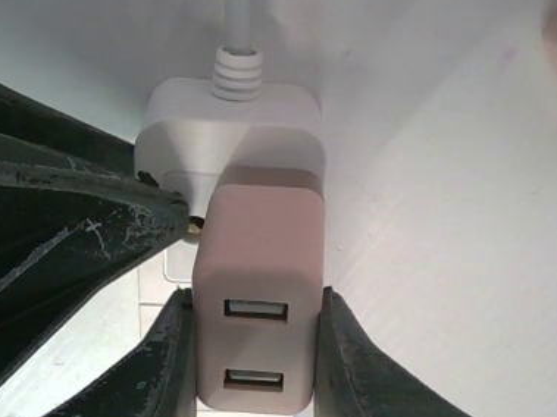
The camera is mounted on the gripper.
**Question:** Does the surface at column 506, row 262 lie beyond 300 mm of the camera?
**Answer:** no

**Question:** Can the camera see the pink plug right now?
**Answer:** yes

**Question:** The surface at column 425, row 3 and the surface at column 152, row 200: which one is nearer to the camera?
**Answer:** Pretty sure it's the surface at column 152, row 200.

